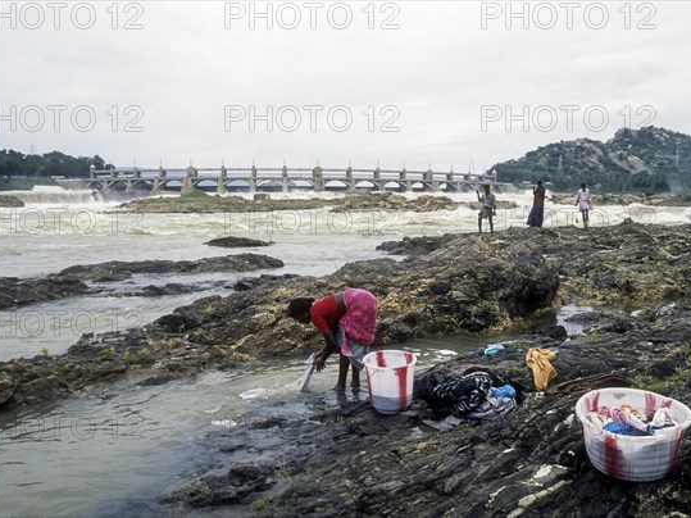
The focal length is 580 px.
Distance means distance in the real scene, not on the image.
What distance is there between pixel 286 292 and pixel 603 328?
4838 mm

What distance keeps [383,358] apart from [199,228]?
101 ft

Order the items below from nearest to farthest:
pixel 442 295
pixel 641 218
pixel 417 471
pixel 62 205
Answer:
pixel 417 471 < pixel 442 295 < pixel 641 218 < pixel 62 205

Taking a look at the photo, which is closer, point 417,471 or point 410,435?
point 417,471

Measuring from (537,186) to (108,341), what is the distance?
45.6ft

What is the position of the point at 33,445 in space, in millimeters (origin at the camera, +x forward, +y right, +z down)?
(5437, -2907, 1741)

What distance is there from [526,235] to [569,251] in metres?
2.38

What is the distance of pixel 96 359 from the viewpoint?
751 cm

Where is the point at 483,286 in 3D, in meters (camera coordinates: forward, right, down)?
(9.47, 2.27, 0.45)

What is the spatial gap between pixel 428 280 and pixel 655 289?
16.9ft

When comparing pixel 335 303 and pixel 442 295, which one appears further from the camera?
pixel 442 295

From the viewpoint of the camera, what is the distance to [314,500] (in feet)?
12.7

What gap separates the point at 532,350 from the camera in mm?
5327

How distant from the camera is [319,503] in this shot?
3812 millimetres

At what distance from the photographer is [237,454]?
5007 millimetres

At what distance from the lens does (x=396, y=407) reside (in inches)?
201

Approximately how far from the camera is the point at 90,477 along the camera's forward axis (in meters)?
4.77

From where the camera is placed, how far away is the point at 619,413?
10.1ft

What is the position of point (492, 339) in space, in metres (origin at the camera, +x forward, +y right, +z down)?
(8.58, 2.19, 1.19)

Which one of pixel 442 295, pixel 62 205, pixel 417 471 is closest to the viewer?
pixel 417 471

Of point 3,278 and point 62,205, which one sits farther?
point 62,205

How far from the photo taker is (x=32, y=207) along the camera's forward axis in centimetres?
5828

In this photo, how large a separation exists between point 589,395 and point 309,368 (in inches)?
133
